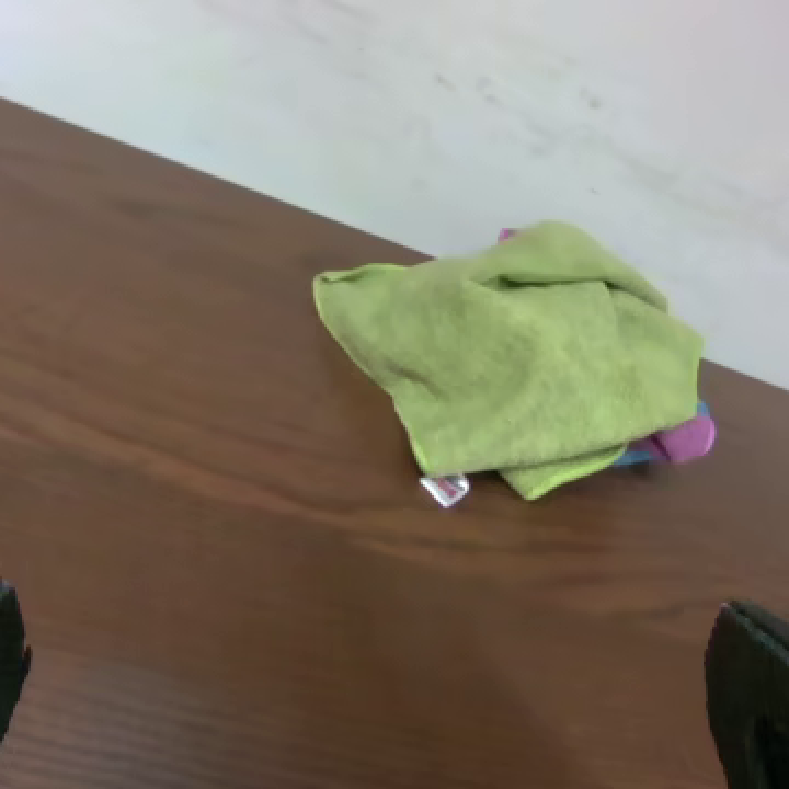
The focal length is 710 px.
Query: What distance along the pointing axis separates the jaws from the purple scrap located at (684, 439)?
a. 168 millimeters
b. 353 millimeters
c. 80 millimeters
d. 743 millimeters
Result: b
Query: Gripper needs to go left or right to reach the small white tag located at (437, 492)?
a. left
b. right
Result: b
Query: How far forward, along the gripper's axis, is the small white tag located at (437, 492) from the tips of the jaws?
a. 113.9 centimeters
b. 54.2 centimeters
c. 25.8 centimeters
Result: c
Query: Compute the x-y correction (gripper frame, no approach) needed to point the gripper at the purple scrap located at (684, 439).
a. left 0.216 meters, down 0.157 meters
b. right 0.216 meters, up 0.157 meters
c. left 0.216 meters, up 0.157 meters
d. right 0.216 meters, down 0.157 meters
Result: d
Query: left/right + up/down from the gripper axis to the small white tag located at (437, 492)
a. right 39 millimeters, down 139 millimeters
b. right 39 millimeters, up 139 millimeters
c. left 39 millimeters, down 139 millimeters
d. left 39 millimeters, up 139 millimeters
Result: a
